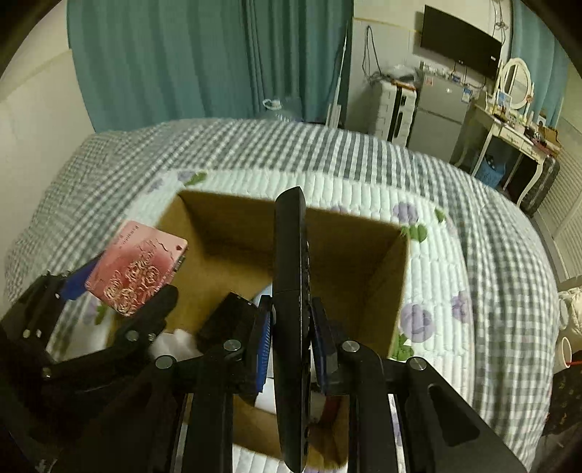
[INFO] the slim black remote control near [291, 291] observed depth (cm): 10.8
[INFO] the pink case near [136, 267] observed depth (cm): 13.0
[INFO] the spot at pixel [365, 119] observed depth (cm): 175.4
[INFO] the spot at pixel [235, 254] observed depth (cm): 28.1
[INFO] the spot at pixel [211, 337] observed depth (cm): 19.2
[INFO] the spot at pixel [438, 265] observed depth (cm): 25.5
